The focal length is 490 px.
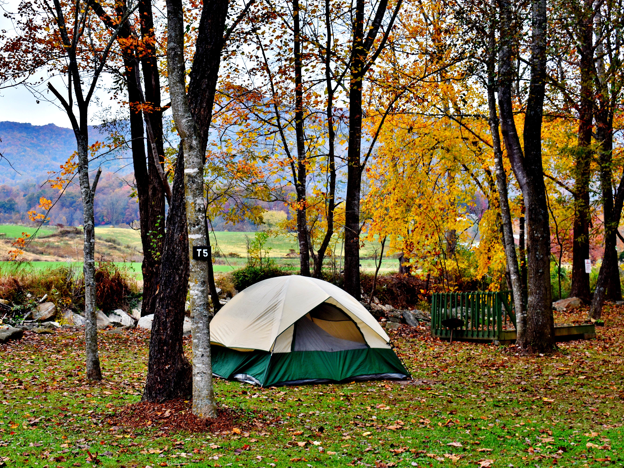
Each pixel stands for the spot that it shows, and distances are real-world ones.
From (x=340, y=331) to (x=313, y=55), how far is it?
7546 millimetres

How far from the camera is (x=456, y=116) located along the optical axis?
13786 millimetres

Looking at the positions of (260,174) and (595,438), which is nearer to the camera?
(595,438)

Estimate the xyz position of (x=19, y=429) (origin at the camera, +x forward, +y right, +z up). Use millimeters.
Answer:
(5060, -3058, -2043)

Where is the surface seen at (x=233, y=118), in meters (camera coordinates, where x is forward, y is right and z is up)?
(13.97, -2.25, 3.32)

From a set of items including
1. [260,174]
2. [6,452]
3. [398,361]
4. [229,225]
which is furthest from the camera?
[229,225]

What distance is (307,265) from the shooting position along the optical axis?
13.0 meters

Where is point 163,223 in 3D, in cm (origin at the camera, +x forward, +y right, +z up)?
(1290, -393, 29)

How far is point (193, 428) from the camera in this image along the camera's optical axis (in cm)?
523

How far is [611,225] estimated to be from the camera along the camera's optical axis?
14.8 meters

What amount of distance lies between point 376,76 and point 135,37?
658 centimetres

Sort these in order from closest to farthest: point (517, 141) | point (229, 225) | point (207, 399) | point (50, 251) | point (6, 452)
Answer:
point (6, 452), point (207, 399), point (517, 141), point (229, 225), point (50, 251)

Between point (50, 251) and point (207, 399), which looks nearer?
point (207, 399)

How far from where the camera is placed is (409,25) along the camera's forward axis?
16.1 metres

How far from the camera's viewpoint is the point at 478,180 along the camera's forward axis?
15.4 m

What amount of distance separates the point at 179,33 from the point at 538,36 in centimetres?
730

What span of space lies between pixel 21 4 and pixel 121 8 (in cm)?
199

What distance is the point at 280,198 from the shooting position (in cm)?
1415

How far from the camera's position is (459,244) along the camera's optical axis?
57.5 ft

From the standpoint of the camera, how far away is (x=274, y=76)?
43.5ft

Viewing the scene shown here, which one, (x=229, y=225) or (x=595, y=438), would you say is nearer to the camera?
(x=595, y=438)

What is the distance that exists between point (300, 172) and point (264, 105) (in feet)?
6.63

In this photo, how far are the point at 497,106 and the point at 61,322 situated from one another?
14903 millimetres
